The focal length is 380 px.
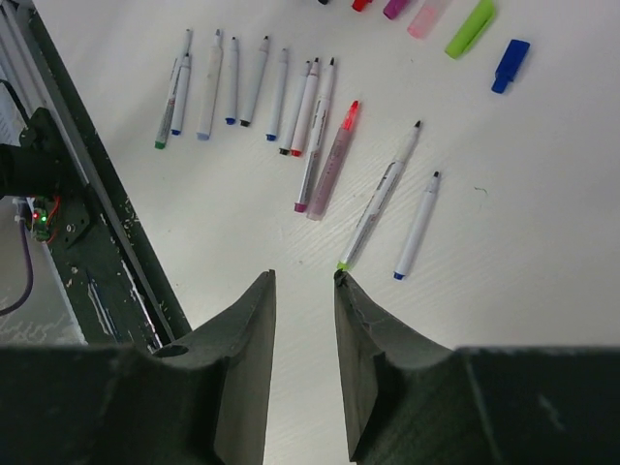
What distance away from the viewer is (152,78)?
427 millimetres

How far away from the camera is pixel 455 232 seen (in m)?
0.281

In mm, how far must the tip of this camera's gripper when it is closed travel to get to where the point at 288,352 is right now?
217

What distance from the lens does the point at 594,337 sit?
242 mm

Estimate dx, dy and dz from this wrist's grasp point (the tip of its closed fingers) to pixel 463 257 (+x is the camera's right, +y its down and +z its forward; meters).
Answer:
(0.115, 0.000, 0.129)

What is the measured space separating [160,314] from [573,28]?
17.93 inches

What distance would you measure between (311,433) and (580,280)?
246 mm

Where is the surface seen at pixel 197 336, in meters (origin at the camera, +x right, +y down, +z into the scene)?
(-0.025, 0.023, 0.084)

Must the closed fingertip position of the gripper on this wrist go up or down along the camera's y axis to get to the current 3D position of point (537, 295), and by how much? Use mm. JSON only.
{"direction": "down", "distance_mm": 26}

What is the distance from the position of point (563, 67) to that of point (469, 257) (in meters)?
0.141

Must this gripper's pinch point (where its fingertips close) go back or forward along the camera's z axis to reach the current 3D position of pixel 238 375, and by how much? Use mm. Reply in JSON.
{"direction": "back", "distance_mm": 82}

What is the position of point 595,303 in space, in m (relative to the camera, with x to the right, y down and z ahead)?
(0.185, 0.045, 0.242)

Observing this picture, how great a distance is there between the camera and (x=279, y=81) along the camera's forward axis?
34.5cm

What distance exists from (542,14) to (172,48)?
1.152 ft

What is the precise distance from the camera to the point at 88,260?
471mm

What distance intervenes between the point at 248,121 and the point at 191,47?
12.0 centimetres

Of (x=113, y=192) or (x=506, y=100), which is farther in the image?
(x=113, y=192)

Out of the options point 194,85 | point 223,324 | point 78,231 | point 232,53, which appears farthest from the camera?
point 78,231

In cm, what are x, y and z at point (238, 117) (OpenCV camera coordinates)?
(-7.0, -11.4, 37.1)

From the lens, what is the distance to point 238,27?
0.372 m

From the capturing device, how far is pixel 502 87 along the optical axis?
10.30 inches

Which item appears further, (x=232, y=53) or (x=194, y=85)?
(x=194, y=85)

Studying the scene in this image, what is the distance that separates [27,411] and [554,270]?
0.290 metres

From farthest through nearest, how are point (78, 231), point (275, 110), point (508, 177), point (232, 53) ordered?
point (78, 231)
point (232, 53)
point (275, 110)
point (508, 177)

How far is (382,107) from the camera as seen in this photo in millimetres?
306

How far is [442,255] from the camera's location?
0.285 m

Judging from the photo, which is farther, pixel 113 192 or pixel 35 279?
pixel 35 279
